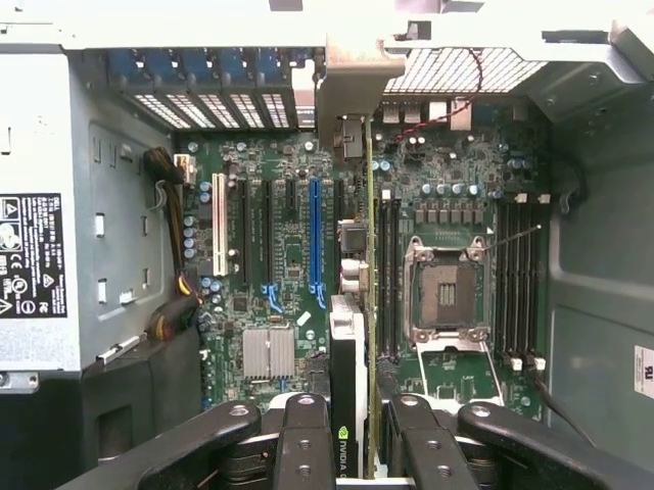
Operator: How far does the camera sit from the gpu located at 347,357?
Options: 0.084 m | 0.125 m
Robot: 0.125 m
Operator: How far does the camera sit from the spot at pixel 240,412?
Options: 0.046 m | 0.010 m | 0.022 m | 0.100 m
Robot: 0.100 m
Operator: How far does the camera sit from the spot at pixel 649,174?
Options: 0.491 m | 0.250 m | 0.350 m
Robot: 0.250 m
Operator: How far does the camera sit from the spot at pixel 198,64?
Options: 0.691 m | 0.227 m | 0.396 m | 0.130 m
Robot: 0.227 m
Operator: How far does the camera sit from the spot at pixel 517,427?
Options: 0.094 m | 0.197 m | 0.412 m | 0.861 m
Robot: 0.094 m
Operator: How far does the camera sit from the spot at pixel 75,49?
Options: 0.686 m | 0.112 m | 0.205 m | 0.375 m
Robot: 0.205 m
